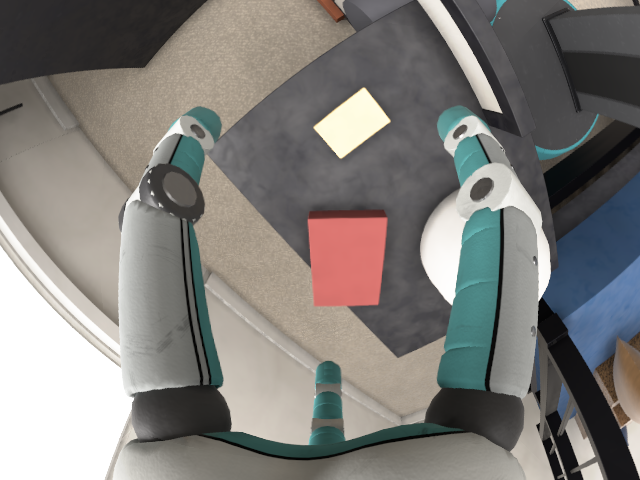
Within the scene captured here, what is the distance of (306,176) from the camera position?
0.413 m

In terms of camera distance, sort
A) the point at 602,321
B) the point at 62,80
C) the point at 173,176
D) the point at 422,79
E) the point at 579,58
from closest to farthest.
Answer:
the point at 173,176, the point at 422,79, the point at 579,58, the point at 602,321, the point at 62,80

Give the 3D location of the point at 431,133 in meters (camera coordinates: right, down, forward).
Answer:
(0.164, -0.157, 0.371)

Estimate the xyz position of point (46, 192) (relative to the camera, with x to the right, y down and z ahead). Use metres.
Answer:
(-0.938, -0.163, 0.628)

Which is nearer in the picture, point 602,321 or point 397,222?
point 397,222

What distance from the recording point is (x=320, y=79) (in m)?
0.339

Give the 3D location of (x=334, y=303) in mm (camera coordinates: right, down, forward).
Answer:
(26, 116, 503)

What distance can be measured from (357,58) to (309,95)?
0.085 meters

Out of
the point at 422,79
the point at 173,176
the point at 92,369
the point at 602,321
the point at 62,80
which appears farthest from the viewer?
the point at 62,80

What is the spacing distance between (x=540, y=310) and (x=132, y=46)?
134.5 cm

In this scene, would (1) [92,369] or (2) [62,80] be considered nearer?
(1) [92,369]

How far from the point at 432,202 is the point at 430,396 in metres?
1.971

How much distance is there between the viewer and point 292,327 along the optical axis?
138.2 centimetres

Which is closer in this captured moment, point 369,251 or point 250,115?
point 250,115

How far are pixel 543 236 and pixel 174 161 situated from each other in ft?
1.427

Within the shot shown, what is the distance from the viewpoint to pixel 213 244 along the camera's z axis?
1136 millimetres

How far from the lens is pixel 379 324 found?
0.574 m

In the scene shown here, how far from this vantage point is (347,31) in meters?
0.715

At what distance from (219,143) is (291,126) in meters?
0.113

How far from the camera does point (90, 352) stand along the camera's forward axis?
59.9 cm

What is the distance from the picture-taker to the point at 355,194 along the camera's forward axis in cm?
42.6

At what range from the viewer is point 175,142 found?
0.239 feet

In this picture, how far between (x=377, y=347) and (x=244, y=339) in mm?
732
